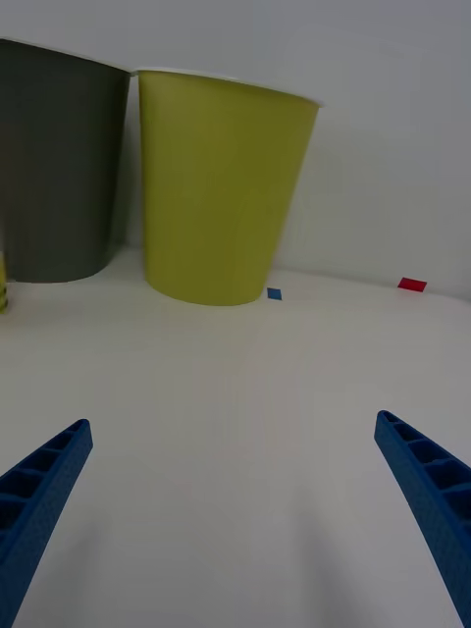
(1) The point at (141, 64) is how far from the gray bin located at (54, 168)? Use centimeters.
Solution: 21.0 centimeters
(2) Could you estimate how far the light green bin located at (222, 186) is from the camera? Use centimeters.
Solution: 38.2 centimeters
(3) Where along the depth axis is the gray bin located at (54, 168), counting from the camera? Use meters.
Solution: 0.375 meters
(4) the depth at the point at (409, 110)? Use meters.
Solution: 0.510 meters
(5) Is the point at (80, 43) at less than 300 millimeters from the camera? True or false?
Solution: false
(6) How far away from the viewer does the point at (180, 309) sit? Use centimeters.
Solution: 42.9 centimeters
